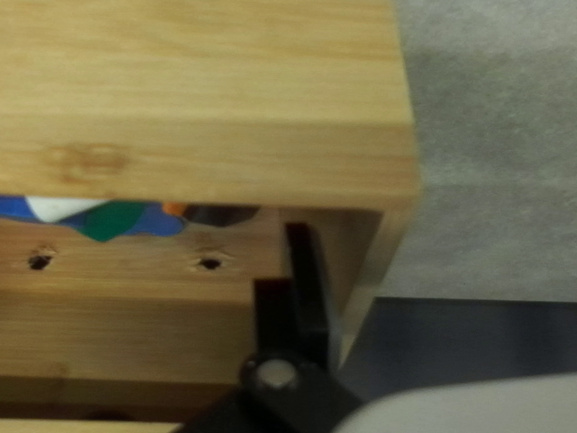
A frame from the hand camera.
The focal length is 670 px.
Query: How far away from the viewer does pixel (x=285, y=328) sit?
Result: I'd say 12.4 centimetres.
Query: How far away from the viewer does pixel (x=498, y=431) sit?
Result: I'd say 7.7 centimetres.
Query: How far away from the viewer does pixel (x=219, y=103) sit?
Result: I'd say 12.4 centimetres.
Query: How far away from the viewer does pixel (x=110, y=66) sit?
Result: I'd say 12.5 centimetres.
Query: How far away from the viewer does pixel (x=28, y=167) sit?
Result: I'd say 11.3 centimetres.
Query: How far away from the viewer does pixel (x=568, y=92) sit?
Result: I'd say 32.0 centimetres.
